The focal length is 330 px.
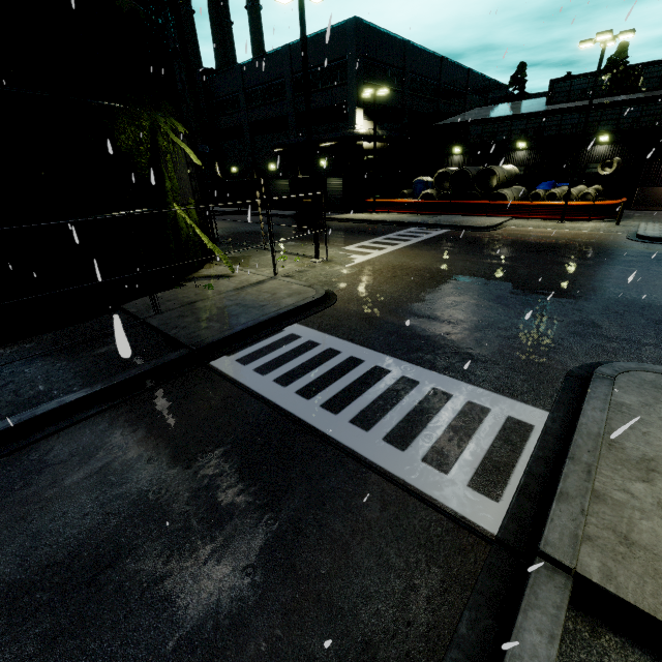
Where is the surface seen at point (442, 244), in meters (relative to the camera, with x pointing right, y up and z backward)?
(6.32, 4.91, -18.81)

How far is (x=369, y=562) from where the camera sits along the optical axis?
12.3 feet

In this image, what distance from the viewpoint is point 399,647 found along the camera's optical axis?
307 centimetres

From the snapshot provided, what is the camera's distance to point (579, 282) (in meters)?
11.9

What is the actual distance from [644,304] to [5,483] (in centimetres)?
1543

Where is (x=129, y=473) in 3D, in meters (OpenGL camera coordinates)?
(-3.07, -2.17, -5.05)

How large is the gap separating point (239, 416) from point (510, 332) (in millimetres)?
7053

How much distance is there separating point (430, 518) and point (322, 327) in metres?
6.05

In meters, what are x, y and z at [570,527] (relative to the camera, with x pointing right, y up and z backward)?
(2.69, -2.20, -3.71)

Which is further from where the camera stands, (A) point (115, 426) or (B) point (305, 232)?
(B) point (305, 232)

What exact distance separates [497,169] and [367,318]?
77.9 ft

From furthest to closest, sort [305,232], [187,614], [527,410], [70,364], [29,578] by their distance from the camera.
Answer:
[305,232] > [70,364] > [527,410] > [29,578] > [187,614]

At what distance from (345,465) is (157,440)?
327 centimetres

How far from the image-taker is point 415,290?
473 inches

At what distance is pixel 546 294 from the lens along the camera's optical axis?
36.2 feet

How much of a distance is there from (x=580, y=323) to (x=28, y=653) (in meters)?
11.7

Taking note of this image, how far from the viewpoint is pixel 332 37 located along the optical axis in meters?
28.8

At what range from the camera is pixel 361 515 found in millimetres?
4258

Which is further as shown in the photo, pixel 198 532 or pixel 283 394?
pixel 283 394

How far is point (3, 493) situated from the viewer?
15.8 ft

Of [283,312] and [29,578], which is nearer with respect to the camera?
[29,578]

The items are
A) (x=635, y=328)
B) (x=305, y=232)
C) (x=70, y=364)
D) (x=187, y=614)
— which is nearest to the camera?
(x=187, y=614)

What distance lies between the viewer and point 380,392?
6594mm
